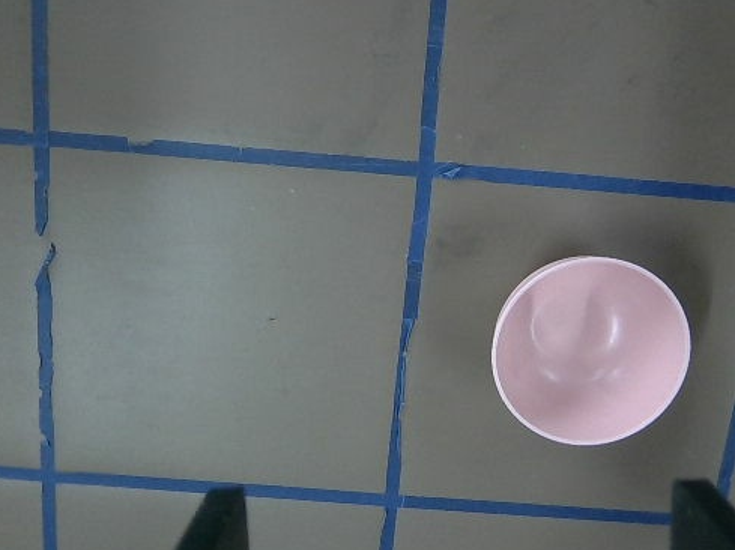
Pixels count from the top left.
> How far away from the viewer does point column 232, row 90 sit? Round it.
43cm
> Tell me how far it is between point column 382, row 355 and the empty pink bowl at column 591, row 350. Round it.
14cm
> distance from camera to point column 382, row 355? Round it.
48cm
